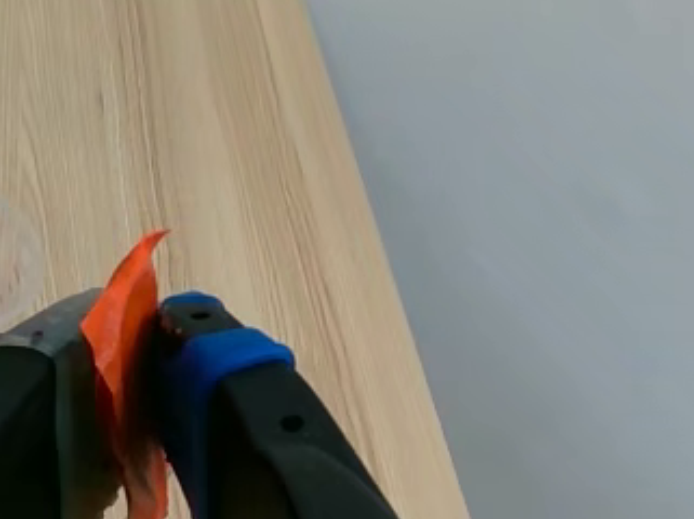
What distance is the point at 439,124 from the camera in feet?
3.224

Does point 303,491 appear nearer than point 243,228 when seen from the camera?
Yes

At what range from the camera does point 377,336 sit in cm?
65.8

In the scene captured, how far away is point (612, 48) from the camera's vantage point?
2.937ft

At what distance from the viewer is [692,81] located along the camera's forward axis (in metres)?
0.892

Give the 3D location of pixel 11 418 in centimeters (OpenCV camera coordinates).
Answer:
(-3.5, 1.7, 8.4)

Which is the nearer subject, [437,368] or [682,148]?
[682,148]

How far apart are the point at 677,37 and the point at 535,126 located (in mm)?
159

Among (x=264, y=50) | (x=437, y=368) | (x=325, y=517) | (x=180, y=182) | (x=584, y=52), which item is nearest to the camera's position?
(x=325, y=517)

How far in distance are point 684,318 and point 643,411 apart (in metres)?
0.149

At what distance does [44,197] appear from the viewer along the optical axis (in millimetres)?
527

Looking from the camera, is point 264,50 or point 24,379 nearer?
point 24,379

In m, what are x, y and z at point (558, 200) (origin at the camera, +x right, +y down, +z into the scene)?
(0.234, -0.065, 0.994)

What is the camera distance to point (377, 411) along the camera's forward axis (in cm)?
60.6

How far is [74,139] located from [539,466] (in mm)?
862

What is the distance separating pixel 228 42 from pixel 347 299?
280 millimetres

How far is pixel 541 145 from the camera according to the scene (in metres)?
0.967

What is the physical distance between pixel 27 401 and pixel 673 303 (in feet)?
3.347

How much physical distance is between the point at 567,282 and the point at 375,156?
27.2 cm

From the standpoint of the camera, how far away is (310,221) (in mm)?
691

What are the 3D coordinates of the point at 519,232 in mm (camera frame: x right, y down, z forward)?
(198, -30, 1028)

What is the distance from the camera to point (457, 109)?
96.8 centimetres

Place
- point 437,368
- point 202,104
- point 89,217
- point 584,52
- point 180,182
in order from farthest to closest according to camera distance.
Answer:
point 437,368
point 584,52
point 202,104
point 180,182
point 89,217
